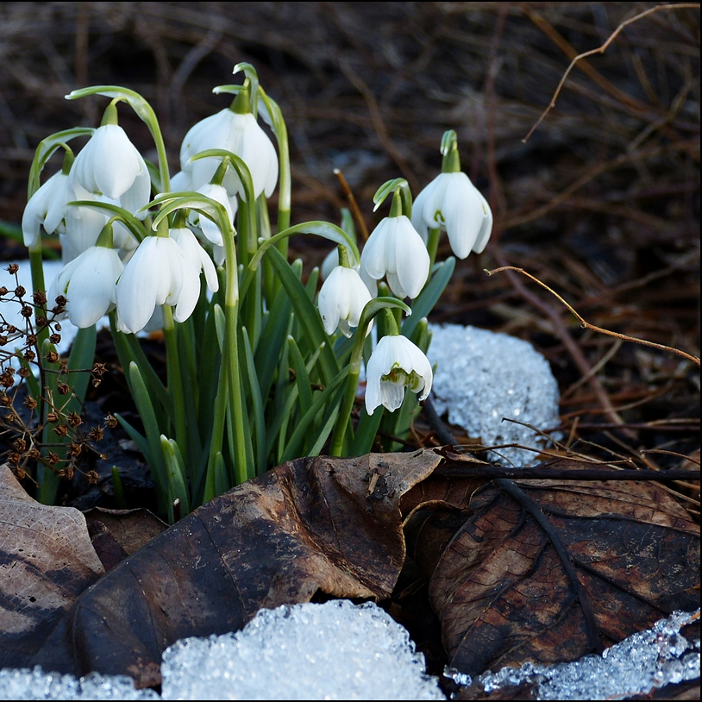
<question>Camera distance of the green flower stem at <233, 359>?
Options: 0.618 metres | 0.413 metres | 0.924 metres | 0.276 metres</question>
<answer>0.413 metres</answer>
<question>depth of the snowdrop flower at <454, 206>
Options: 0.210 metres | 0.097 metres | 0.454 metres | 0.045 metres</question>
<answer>0.454 metres</answer>
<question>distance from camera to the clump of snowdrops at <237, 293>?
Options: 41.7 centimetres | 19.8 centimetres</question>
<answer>41.7 centimetres</answer>
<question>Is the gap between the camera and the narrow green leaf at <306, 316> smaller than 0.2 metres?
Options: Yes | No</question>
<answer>No</answer>
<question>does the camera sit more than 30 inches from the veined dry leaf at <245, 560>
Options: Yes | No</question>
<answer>No</answer>
